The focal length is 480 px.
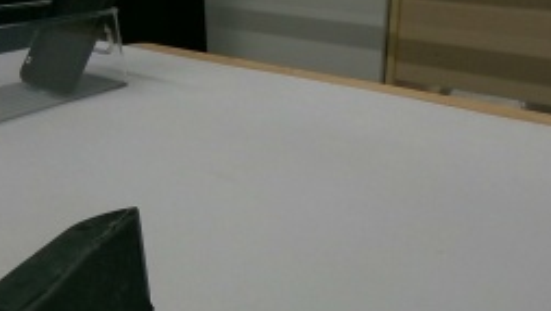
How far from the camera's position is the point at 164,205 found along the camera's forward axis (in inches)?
11.10

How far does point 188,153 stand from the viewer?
0.348 meters

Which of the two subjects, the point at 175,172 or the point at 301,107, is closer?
the point at 175,172

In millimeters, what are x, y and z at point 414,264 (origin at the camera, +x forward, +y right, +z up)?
(221, 68, -53)

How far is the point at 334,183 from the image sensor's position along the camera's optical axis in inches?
11.79

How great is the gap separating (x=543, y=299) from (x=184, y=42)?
5.133 feet

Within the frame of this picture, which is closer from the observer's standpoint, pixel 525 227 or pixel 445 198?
pixel 525 227

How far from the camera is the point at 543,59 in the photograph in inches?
49.85

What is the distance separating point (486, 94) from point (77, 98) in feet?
4.107

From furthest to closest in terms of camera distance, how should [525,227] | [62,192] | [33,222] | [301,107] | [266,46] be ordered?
1. [266,46]
2. [301,107]
3. [62,192]
4. [33,222]
5. [525,227]

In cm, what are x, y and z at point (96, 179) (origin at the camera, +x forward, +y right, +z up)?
(31.6, -11.3, -1.6)

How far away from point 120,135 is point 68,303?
0.330m

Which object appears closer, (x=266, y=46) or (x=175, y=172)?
(x=175, y=172)

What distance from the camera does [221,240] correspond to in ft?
0.811

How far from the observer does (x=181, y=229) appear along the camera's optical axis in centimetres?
25.9

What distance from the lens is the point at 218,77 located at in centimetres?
52.7

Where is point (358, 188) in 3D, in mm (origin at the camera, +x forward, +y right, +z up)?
(292, 52, -21)

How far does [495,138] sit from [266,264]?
0.740ft

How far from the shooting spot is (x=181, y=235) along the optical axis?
0.253 metres

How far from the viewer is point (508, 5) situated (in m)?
1.274

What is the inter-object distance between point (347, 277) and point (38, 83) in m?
0.338

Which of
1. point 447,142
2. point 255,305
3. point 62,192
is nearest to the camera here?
point 255,305

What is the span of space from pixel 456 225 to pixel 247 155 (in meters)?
0.155
